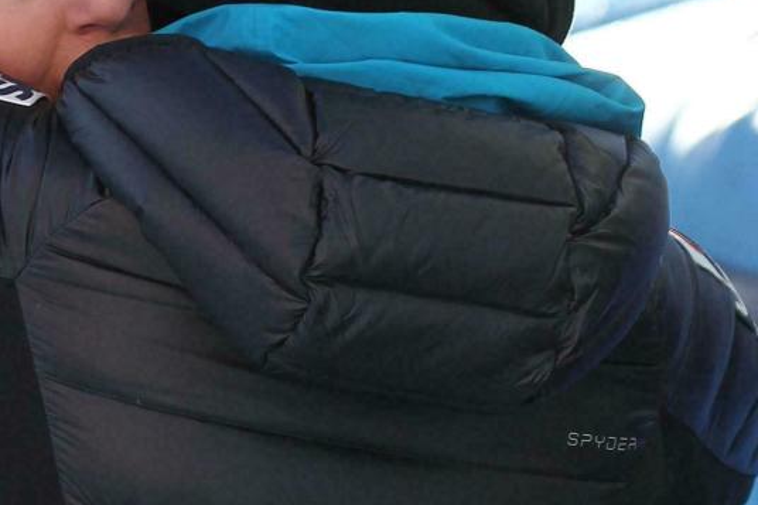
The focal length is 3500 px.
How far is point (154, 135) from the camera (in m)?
1.584
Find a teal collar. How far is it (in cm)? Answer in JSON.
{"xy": [424, 58], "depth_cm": 163.7}
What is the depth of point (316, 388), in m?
1.642
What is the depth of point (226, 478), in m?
1.630
